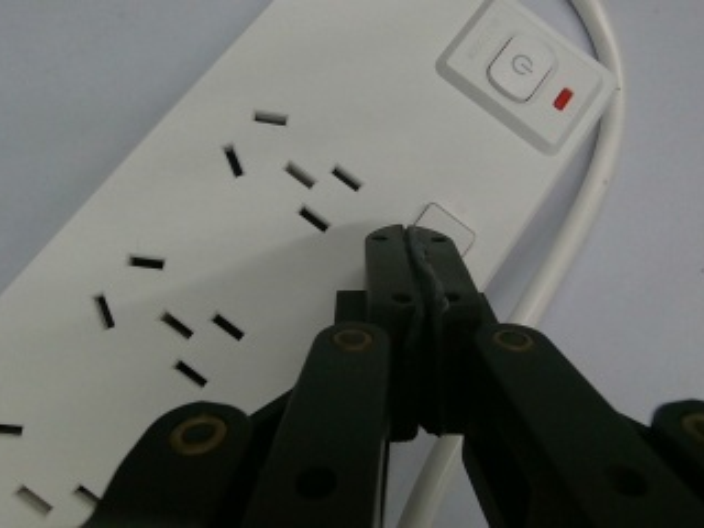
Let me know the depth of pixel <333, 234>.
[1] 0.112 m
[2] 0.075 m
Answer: 1
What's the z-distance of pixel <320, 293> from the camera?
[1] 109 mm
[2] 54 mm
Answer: 1
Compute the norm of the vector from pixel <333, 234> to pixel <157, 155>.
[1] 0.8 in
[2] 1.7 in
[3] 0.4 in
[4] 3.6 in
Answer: 2
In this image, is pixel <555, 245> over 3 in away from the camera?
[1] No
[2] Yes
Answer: 2
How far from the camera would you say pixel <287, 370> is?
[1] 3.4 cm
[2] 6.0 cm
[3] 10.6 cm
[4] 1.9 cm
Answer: 3
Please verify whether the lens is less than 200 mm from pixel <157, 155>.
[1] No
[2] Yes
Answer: 2
